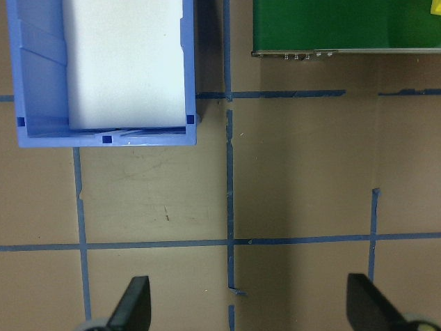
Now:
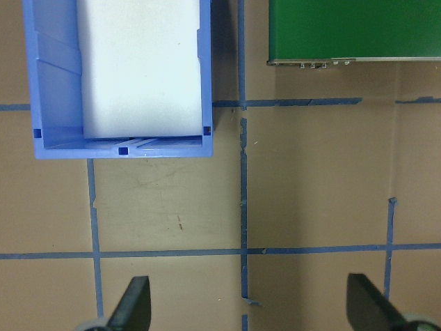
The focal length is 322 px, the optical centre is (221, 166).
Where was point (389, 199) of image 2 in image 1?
[373, 190]
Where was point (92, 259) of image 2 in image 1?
[78, 251]
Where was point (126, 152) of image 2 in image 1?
[110, 141]
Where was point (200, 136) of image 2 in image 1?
[185, 126]
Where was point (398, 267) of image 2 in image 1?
[381, 256]
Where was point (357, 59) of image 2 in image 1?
[339, 51]
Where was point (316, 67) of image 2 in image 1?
[299, 58]
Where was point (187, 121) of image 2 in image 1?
[172, 112]
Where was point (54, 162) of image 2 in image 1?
[40, 153]
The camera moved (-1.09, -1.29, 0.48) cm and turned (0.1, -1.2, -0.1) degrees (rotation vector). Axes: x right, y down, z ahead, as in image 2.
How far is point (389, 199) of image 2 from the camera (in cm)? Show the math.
Same point in image 1: (373, 190)
Lens distortion: small
Without the rotation = (373, 190) rotated by (-0.1, 1.2, 0.1) degrees = (381, 191)
Disparity in x = 381 - 389 = -8 px, too small to triangulate
Depth by eye ~ 52.0 cm
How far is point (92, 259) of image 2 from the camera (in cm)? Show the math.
Same point in image 1: (78, 251)
Lens distortion: small
Without the rotation = (78, 251) rotated by (-0.1, 1.2, 0.1) degrees = (86, 251)
Disparity in y = 251 - 259 = -8 px, too small to triangulate
Depth by eye ~ 53.3 cm
